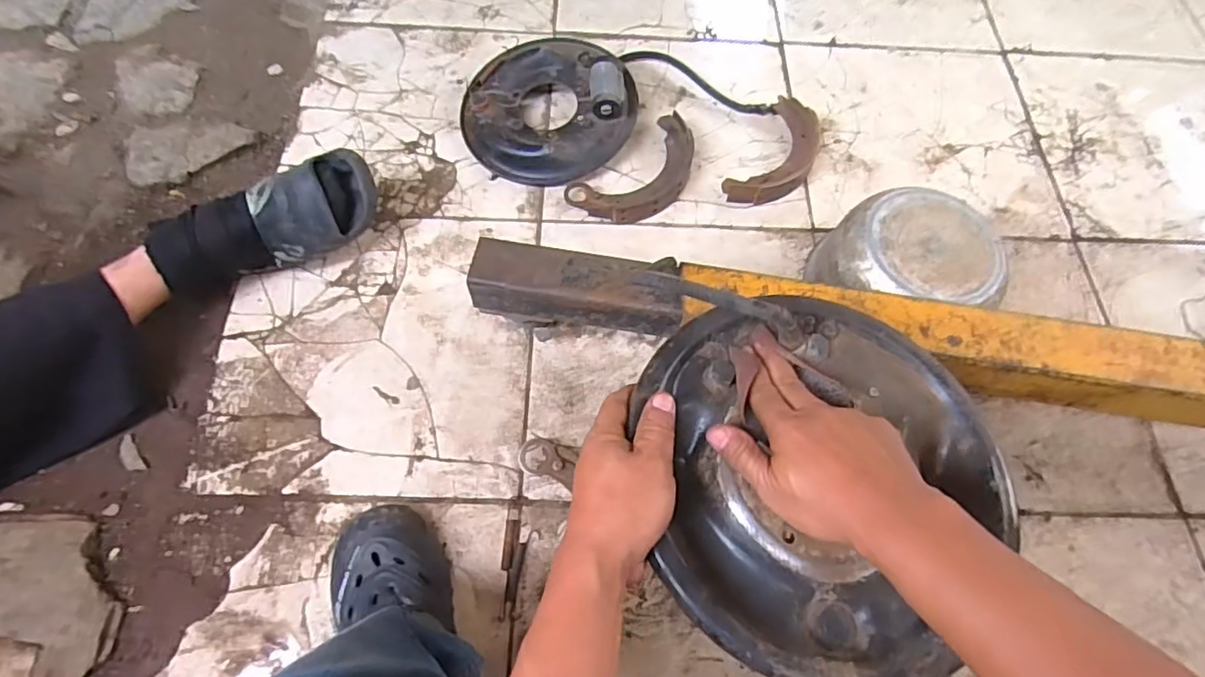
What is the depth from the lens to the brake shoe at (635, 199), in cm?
89.2
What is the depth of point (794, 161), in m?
0.904
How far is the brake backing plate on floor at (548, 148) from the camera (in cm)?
91.6
